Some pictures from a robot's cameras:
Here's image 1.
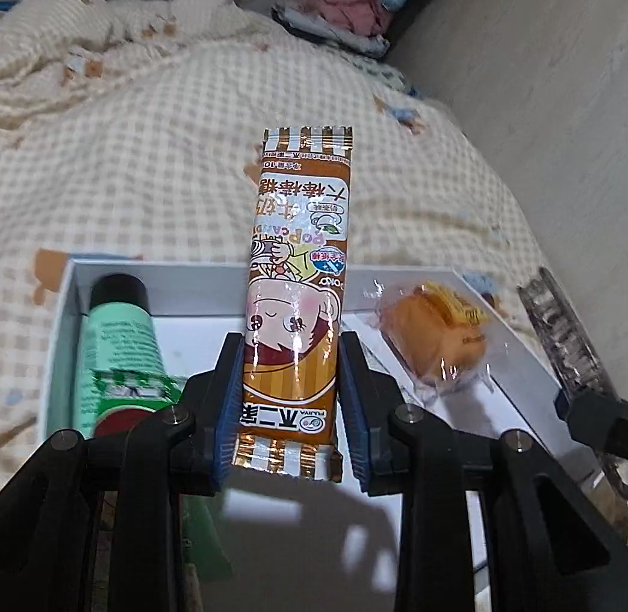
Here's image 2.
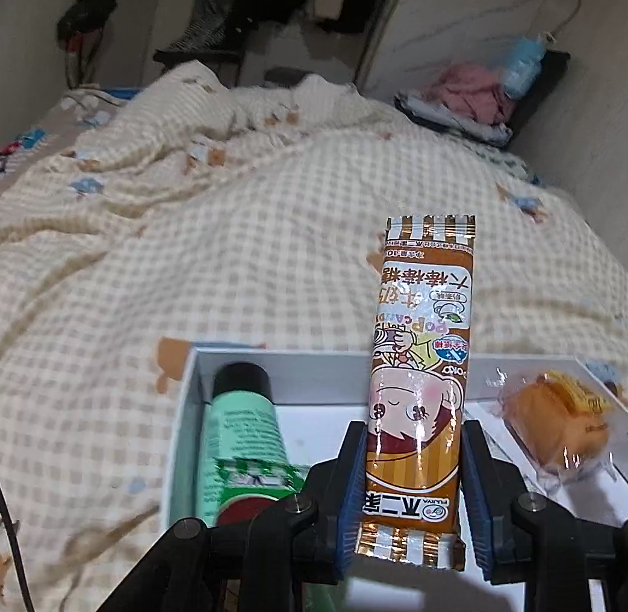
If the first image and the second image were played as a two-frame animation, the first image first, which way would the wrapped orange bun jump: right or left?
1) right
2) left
1

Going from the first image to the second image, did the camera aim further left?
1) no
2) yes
2

